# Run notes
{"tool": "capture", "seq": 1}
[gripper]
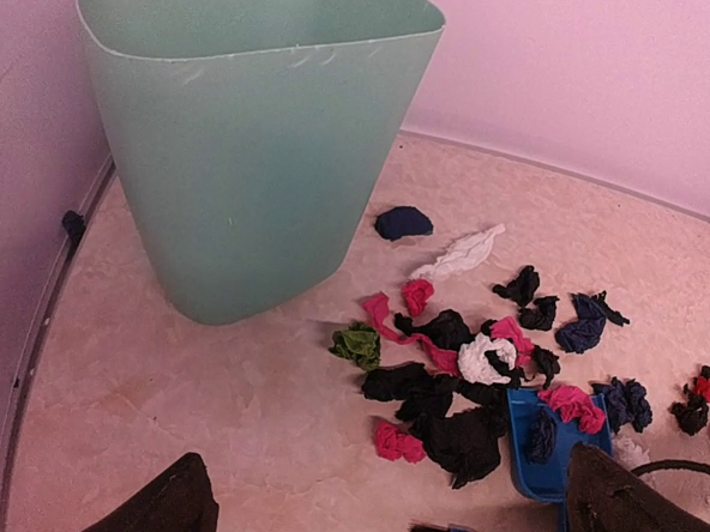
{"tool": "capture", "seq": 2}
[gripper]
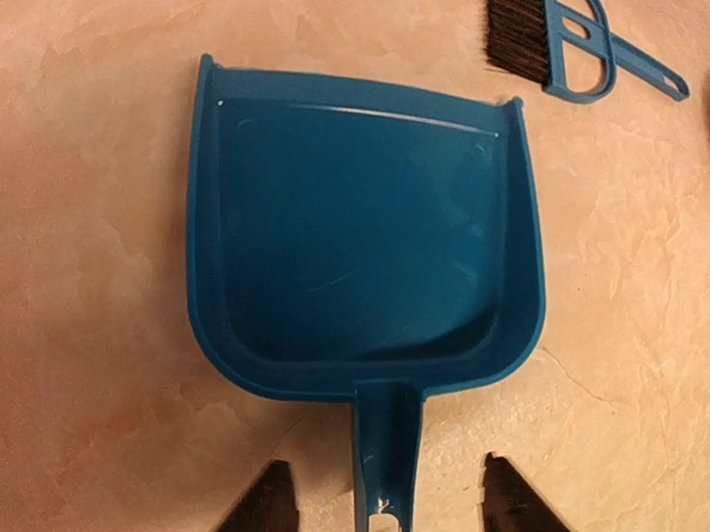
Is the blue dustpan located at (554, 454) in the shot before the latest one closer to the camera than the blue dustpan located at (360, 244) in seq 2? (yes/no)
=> no
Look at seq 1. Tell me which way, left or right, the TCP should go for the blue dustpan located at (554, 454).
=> right
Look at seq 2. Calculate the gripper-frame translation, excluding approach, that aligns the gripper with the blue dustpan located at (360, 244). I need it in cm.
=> 0.9 centimetres left / 3.0 centimetres up
